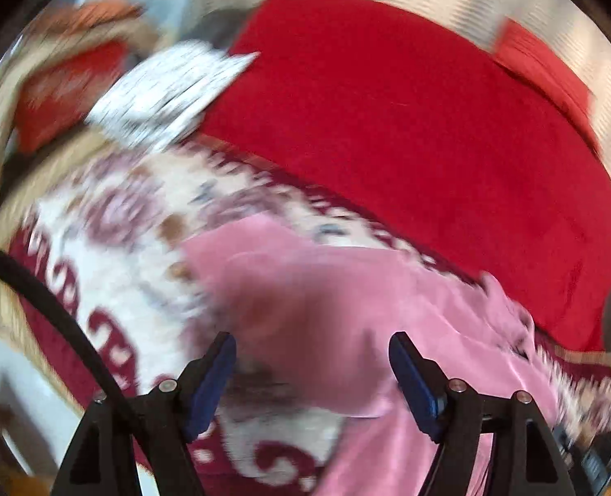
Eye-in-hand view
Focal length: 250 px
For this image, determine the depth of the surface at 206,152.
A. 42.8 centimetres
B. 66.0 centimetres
A

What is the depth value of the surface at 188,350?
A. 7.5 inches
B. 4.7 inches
A

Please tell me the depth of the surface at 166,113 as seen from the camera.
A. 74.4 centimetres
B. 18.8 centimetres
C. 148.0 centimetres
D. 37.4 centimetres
D

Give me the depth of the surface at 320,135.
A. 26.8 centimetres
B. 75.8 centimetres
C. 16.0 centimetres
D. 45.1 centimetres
D

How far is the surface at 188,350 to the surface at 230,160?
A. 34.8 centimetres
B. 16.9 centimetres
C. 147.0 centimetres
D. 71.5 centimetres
A

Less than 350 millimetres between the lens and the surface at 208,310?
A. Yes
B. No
A

